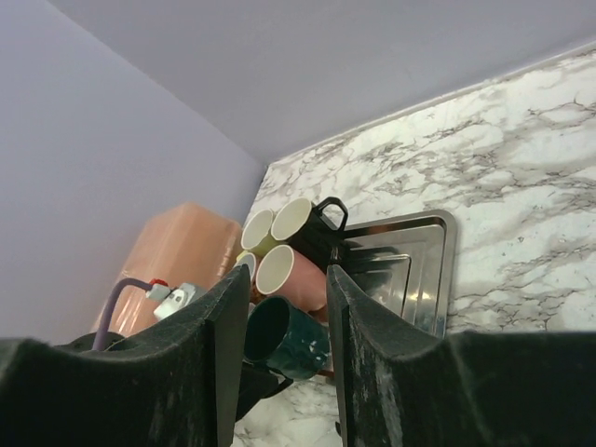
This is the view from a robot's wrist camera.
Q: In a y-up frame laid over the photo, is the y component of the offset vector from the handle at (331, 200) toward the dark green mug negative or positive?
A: negative
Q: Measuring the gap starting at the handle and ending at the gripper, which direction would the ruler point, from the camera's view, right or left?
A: left
